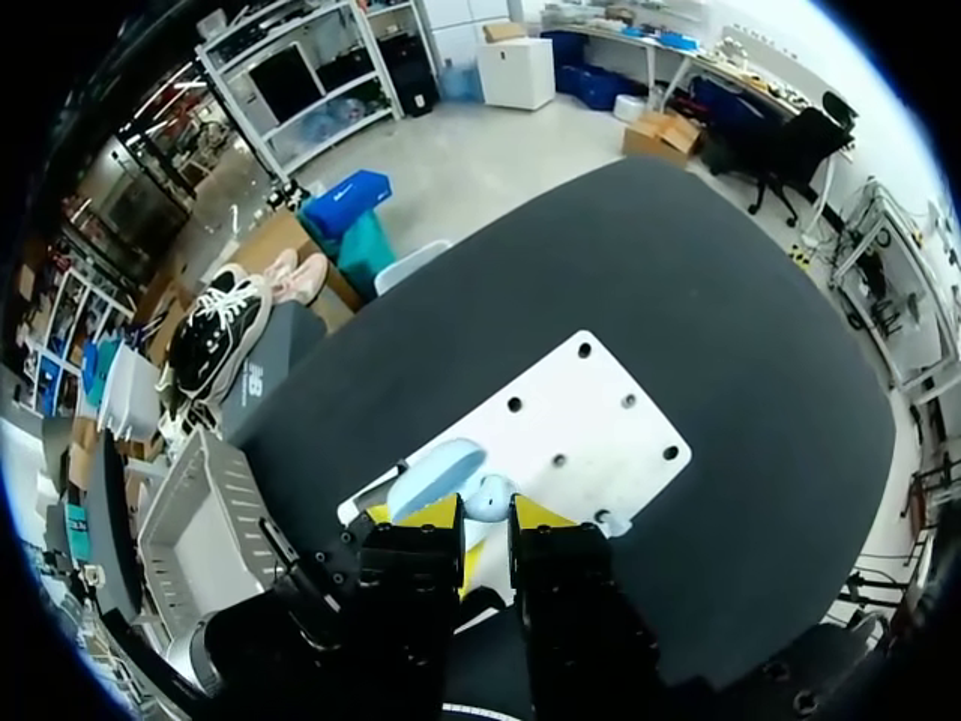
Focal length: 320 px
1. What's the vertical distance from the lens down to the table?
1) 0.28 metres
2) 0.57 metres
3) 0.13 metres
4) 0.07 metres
1) 0.28 metres
